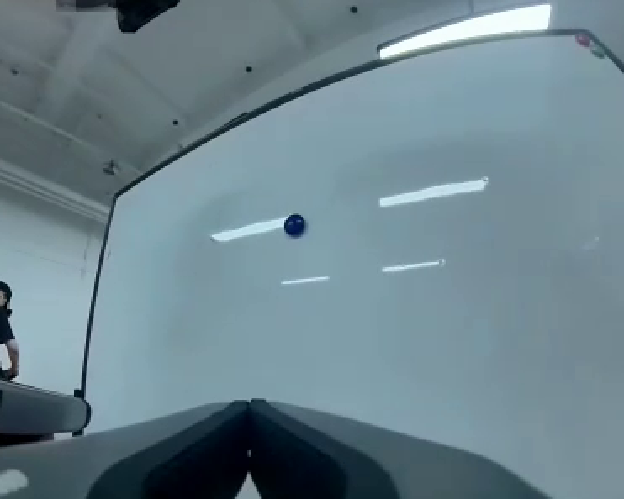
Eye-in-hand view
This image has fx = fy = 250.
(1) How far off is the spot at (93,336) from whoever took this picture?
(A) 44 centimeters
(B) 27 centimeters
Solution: A
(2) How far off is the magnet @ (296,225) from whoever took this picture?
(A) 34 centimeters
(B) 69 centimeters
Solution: A
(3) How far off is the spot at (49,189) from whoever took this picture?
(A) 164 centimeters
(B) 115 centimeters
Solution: A
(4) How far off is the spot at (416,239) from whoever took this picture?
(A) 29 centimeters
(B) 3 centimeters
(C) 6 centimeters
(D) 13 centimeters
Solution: A
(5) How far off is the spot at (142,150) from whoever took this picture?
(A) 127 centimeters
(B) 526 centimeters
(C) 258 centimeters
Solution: C
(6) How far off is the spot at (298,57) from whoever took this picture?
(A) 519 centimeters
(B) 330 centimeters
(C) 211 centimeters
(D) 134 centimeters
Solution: C
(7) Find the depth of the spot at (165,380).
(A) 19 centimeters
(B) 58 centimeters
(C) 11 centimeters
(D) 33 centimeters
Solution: D
